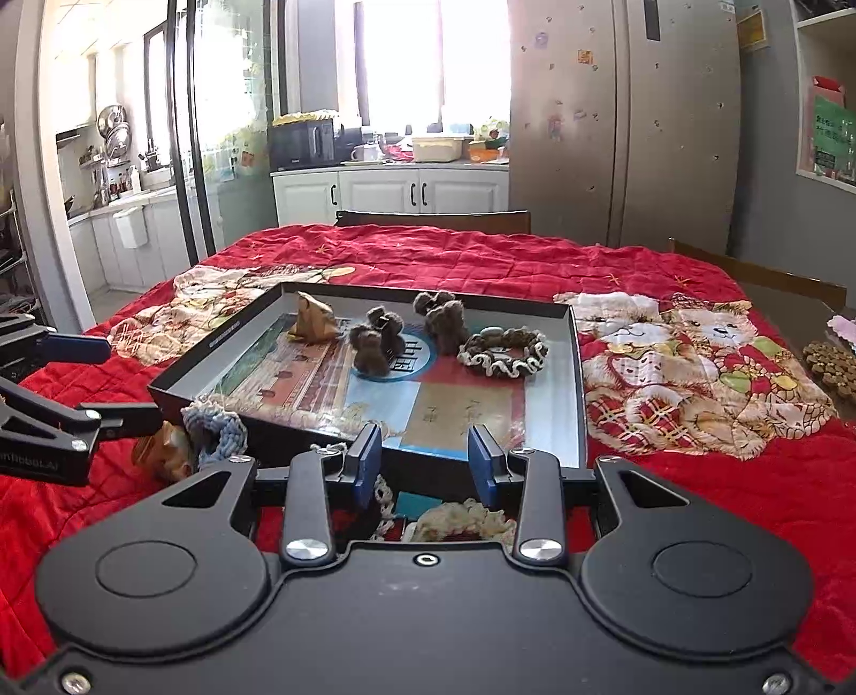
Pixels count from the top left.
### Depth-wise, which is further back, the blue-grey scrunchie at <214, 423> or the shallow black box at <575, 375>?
the shallow black box

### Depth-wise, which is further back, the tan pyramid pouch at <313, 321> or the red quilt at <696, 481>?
the tan pyramid pouch

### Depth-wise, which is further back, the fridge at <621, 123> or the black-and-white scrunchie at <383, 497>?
the fridge

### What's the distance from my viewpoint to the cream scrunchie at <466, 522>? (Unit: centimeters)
19.4 cm

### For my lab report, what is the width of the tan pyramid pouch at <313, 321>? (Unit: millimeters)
40 mm

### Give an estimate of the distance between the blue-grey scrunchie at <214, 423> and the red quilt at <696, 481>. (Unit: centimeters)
32.1 cm

